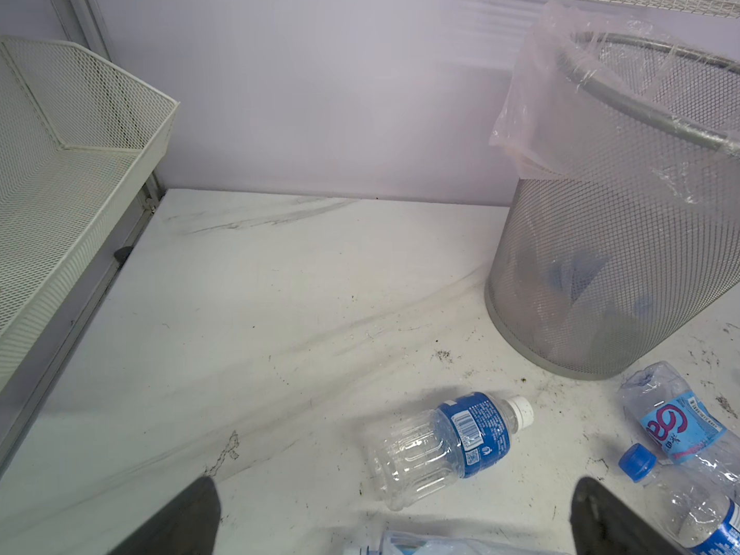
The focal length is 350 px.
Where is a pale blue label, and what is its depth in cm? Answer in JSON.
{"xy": [682, 426], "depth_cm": 34.8}
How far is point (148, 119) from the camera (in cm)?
36.3
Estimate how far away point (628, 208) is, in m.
0.275
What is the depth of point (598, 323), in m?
0.360
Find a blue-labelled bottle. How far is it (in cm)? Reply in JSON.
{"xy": [430, 450], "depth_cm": 34.7}
